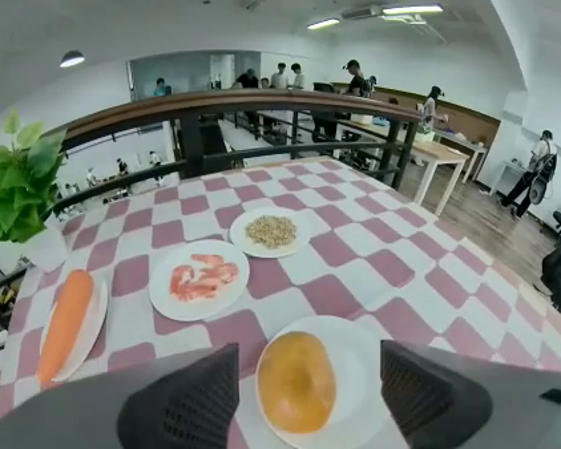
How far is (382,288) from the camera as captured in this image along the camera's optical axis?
283 mm

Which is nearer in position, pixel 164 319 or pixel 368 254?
pixel 164 319

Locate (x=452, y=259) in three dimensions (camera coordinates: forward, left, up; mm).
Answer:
(329, -364, -69)

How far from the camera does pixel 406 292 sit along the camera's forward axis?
27.3 cm

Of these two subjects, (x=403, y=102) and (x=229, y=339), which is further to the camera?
(x=403, y=102)

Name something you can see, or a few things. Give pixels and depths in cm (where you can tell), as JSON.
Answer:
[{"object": "round orange bun", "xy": [294, 381], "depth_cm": 14.0}, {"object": "white plate", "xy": [356, 363], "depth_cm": 19.2}, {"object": "potted plant", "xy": [15, 190]}]

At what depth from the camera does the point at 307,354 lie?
0.521 ft

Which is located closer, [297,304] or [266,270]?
[297,304]

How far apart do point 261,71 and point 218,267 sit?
6.500 meters

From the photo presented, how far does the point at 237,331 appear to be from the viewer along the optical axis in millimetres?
237

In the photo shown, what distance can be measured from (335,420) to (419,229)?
1.430 feet

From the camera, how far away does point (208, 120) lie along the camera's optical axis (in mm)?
6079

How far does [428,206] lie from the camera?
7.265 feet

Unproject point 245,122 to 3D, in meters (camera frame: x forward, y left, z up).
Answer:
(4.367, 0.828, 2.298)

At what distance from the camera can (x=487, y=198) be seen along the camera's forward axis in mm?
2502

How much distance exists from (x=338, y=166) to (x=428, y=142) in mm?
1580

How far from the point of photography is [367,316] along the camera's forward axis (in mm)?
246

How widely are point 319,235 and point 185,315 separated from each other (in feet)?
0.894
